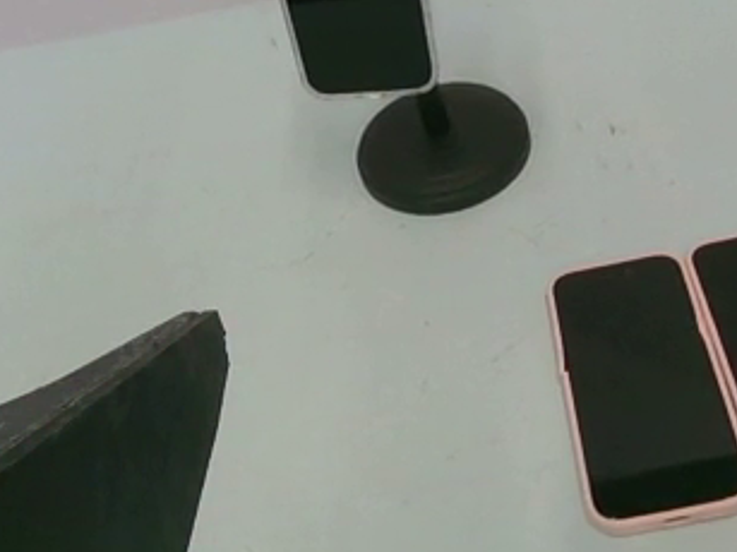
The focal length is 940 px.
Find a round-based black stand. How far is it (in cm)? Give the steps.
Position in the image: (442, 147)
Opposite edges: (364, 177), (527, 120)
Span in pixels = √((527 − 364)² + (177 − 120)²) = 173 px
True span ≈ 10.8 cm
Distance from the camera = focal length × true span ÷ span in pixels = 940 × 10.8 ÷ 173 = 58.7 cm
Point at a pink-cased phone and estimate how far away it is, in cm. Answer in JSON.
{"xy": [735, 505], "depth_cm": 40.6}
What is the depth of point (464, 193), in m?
0.56
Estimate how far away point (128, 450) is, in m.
0.11
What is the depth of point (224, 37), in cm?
74.2
